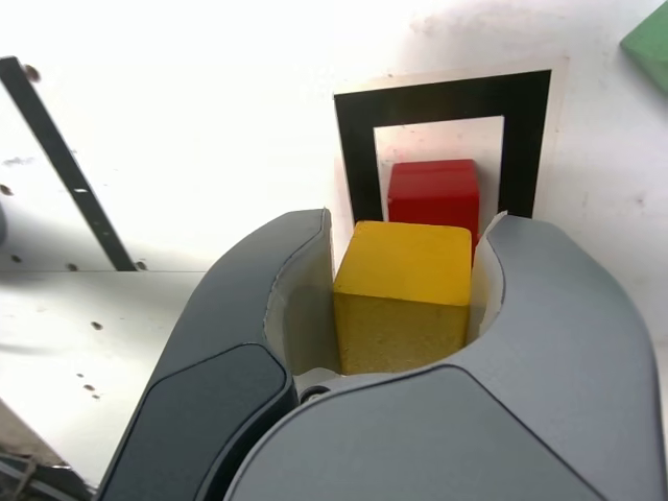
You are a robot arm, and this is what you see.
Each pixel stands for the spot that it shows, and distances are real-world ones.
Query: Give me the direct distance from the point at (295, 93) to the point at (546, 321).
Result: Approximately 17.0 cm.
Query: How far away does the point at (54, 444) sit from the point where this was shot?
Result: Approximately 54.6 cm.
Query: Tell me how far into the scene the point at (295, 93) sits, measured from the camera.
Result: Approximately 20.2 cm.
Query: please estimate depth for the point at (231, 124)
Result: Approximately 21.9 cm.
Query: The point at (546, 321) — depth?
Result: Approximately 6.8 cm.
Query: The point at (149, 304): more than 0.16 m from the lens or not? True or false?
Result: True.
